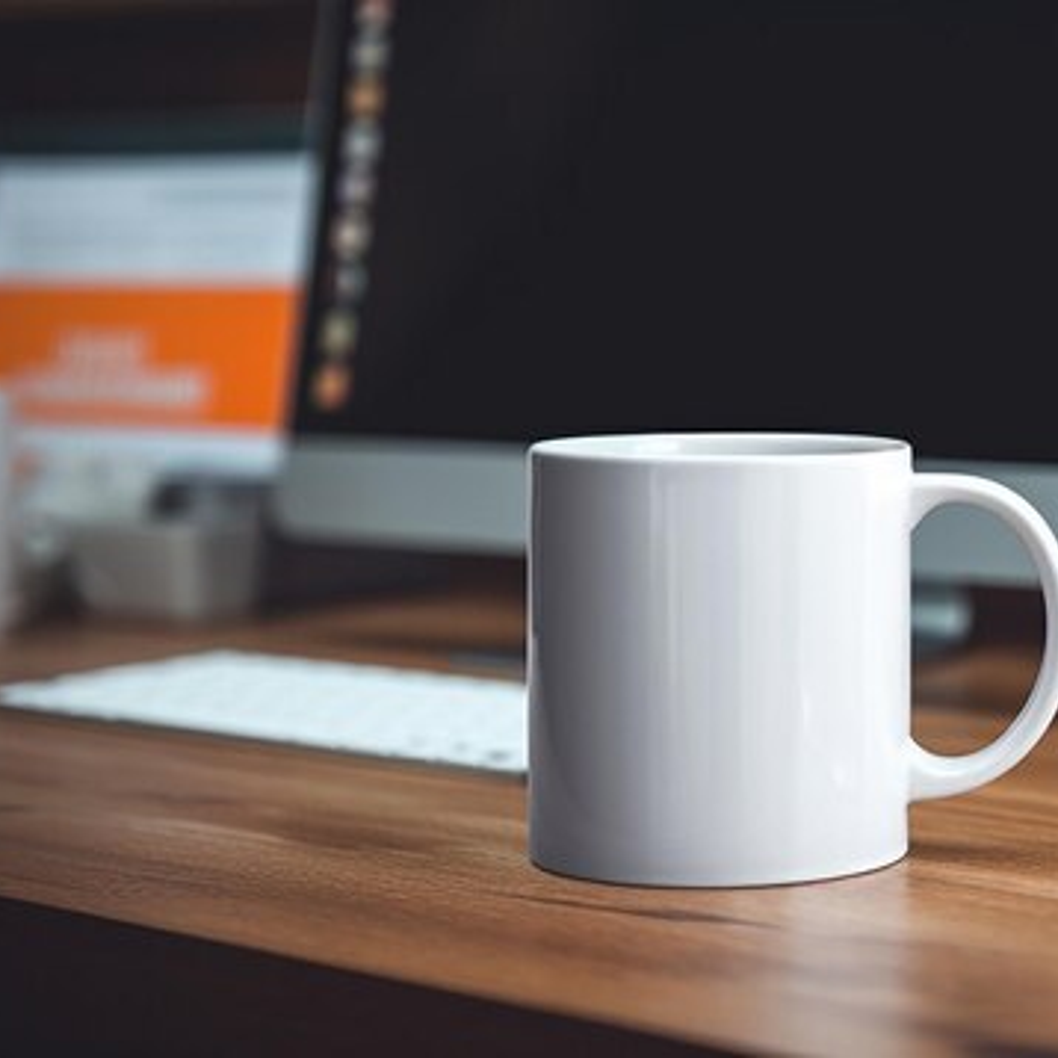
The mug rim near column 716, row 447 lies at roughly 795 millimetres from the camera.
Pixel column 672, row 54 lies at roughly 1034 millimetres from the camera.
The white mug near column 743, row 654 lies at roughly 753 millimetres from the camera.
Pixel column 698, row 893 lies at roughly 757 millimetres from the camera.
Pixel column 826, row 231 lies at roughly 1002 millimetres from the camera.
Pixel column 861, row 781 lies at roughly 768 millimetres from the camera.
